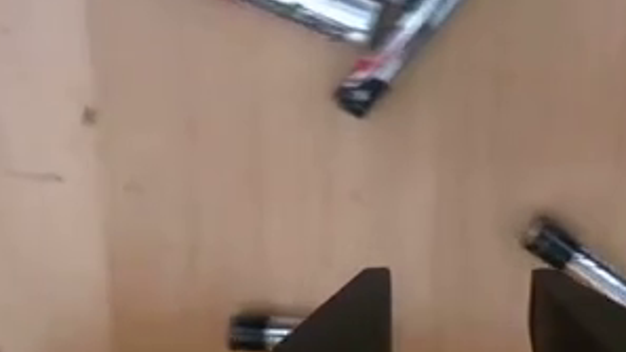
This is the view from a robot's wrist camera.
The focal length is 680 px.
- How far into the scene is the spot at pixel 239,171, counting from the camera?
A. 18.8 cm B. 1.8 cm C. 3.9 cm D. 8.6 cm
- A
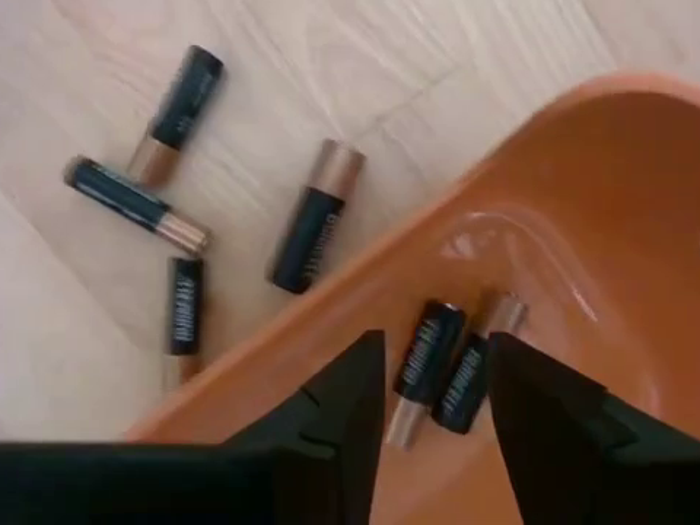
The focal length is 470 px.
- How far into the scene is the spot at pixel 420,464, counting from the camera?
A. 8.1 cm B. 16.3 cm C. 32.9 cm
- B
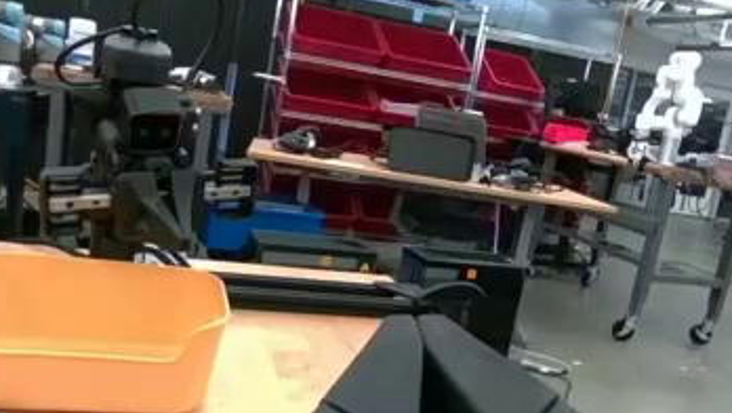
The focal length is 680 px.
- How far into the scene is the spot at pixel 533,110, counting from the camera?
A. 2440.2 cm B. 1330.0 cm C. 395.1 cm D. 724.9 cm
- C
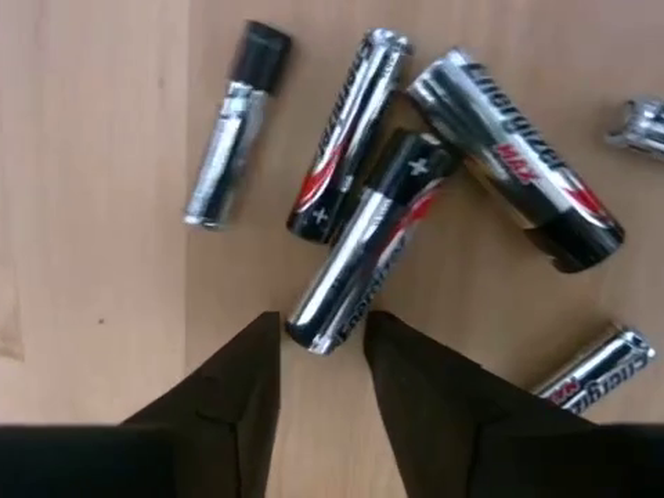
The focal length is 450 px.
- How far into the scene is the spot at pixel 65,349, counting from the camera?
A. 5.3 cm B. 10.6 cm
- B
